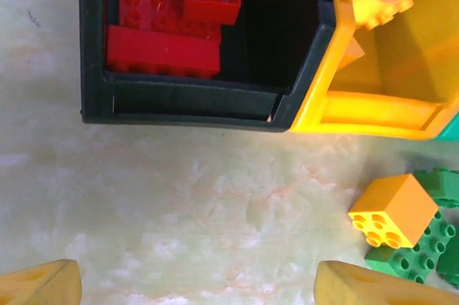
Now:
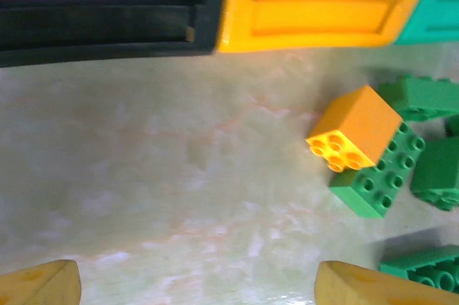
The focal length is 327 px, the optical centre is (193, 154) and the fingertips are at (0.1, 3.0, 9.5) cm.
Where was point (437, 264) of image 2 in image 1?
out of view
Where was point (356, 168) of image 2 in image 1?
[394, 247]
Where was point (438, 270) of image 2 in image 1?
out of view
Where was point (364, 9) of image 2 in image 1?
[415, 110]
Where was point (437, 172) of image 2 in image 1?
out of view
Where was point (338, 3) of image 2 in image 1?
[395, 104]
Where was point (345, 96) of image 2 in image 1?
[387, 179]
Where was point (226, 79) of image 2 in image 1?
[284, 150]
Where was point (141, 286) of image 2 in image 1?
out of view
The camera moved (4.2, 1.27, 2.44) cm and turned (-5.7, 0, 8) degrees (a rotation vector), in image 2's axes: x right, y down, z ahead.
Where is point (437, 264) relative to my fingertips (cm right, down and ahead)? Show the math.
Match in image 1: out of view, so can't triangulate
Depth by eye ≈ 20.9 cm
Right of the camera ≈ 15.8 cm
Down from the camera ≈ 7.1 cm
From the fingertips = (right, down, depth) - fingertips = (15.8, 7.1, 20.9) - (0.1, 3.0, 9.5) = (15.7, 4.1, 11.4) cm
If I closed now, would that point be between the fingertips? no
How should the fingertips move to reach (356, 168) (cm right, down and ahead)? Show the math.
Match in image 1: (394, 247)
Lens distortion: small
Corrected for the turn = (394, 247) rotated by (5.7, 0, -8) degrees = (399, 185)
Parallax in x = 399 - 356 = 43 px
Pixels from centre = 399 - 193 = 206 px
Depth = (focal length × move right - pixels from centre × move ahead) / parallax = (327 × 4.2 - 206 × 2.44) / 43 = (1373.4 - 502.64) / 43 = 870.76 / 43 = 20.3 cm
Right of the camera = (x - centre x) × depth / focal length = (356 - 193) × 20.3 / 327 = 10.1 cm
Down from the camera = (y - centre y) × depth / focal length = (168 - 154) × 20.3 / 327 = 0.9 cm
From the fingertips = (right, down, depth) - fingertips = (10.1, 0.9, 20.3) - (0.1, 3.0, 9.5) = (10.0, -2.1, 10.8) cm
If I closed now, would that point be between the fingertips? no
